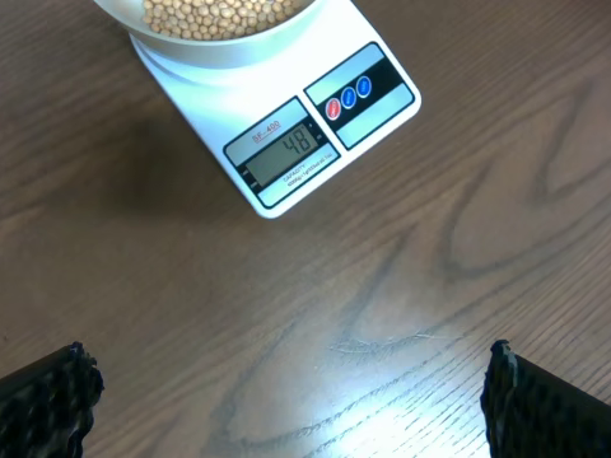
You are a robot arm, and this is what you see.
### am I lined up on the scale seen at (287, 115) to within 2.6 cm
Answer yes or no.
Yes

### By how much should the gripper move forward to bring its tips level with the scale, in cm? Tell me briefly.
23.3 cm.

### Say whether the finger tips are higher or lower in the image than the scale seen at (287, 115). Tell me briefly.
The finger tips are lower in the image.

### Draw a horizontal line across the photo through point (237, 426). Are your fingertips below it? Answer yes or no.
No.

